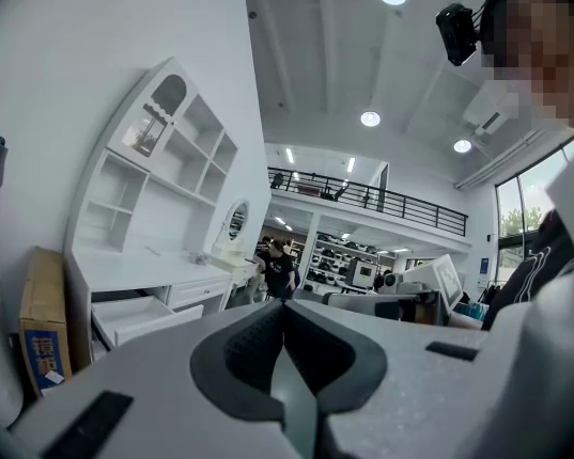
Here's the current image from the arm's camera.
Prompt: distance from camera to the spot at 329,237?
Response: 4.91 m

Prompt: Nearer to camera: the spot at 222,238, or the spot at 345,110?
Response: The spot at 222,238

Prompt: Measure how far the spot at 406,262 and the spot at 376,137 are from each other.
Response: 5.08 m

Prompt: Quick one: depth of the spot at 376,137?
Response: 4.69 m

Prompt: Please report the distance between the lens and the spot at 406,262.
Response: 5.92 m

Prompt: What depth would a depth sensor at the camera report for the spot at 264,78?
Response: 3.75 m

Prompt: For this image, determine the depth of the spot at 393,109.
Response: 3.72 m

